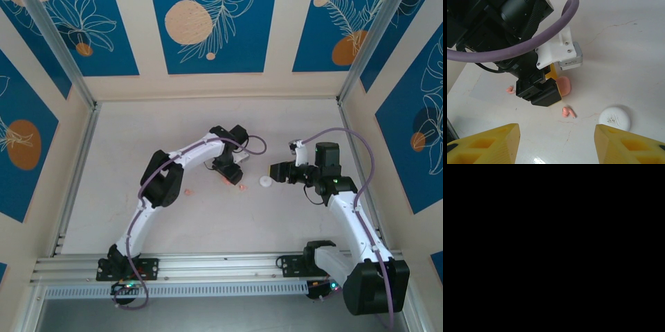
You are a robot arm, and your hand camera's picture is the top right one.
how far sideways is the case at (563, 86) from the tool tip Right: 0.6 in
How far from the tips of my gripper is the white round disc at (614, 118)? Around 6.3 in
Is the case at (563, 86) still farther away than 16 in along the line the tool tip is pointing? No
